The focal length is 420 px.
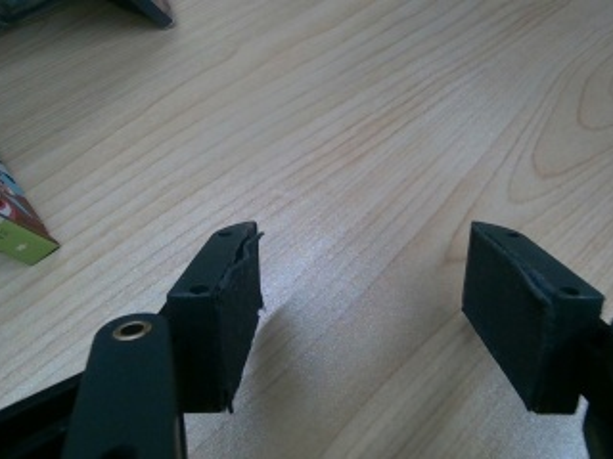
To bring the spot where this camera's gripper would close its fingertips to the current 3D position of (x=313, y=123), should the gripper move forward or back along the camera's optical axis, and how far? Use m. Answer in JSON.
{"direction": "forward", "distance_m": 0.041}

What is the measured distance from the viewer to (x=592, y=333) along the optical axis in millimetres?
64

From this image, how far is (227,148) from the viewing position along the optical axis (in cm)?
15.0

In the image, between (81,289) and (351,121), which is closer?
(81,289)

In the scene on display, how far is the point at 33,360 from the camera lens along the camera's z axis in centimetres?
11.4

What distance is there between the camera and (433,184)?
0.13 m

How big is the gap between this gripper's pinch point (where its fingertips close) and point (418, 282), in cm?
1.9

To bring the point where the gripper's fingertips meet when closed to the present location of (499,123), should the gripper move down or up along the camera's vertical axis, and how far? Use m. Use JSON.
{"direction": "up", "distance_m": 0.046}

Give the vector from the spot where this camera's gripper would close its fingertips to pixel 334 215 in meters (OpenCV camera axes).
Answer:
(-0.005, -0.012, 0.017)

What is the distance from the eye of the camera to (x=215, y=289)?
0.07m

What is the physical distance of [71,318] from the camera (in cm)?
11.9

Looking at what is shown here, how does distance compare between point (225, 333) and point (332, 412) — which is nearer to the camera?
point (225, 333)

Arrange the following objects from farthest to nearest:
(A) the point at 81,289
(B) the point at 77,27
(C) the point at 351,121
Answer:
(B) the point at 77,27
(C) the point at 351,121
(A) the point at 81,289

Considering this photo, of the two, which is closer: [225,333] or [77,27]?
[225,333]

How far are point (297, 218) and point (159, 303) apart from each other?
0.155 feet

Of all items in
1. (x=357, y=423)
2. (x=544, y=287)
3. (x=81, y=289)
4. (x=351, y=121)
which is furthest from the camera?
(x=351, y=121)

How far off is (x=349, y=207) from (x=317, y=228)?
0.042 ft

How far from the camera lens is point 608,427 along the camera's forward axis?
61 mm

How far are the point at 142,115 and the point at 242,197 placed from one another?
61 mm

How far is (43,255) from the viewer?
0.13m

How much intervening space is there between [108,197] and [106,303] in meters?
0.04

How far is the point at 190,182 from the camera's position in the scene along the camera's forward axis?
0.470ft

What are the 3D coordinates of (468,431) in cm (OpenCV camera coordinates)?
(3.8, 4.7, 9.4)

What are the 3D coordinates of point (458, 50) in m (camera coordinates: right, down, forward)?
(0.064, -0.075, 0.170)

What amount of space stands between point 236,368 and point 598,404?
0.06 meters

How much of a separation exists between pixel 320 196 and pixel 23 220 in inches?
3.49

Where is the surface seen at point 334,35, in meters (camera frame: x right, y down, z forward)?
(0.012, -0.086, 0.183)
